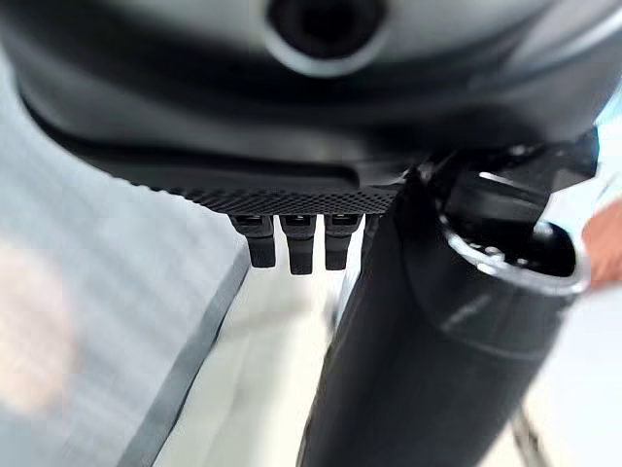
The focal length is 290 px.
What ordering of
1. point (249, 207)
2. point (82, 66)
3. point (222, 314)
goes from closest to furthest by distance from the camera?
point (82, 66) < point (249, 207) < point (222, 314)

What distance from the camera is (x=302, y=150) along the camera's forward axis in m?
0.063

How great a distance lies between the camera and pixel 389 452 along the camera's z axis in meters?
0.080

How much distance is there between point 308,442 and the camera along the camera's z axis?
0.105 m

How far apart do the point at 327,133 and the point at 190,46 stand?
1.04 inches

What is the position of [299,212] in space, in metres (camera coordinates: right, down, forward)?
(-0.009, -0.012, 0.106)

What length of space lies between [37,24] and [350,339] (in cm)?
8.5

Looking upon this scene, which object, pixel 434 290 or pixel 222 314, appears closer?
pixel 434 290

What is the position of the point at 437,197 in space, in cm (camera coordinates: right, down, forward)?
(2.4, -1.0, 6.2)

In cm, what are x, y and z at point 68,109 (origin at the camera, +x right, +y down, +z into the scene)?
(-4.6, -2.4, 5.3)

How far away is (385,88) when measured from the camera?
49 mm

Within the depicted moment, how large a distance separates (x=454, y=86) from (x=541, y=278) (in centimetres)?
3.8

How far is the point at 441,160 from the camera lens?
6.2cm

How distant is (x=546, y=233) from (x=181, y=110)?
0.258ft

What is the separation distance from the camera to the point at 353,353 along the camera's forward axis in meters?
0.079

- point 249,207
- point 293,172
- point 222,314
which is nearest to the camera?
point 293,172

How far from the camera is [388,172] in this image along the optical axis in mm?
69

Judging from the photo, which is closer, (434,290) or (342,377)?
(434,290)

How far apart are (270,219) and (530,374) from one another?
11.4 cm

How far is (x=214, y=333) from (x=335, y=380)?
887mm

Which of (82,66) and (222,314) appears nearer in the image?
(82,66)

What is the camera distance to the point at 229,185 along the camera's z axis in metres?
0.071

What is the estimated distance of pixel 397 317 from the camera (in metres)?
0.067
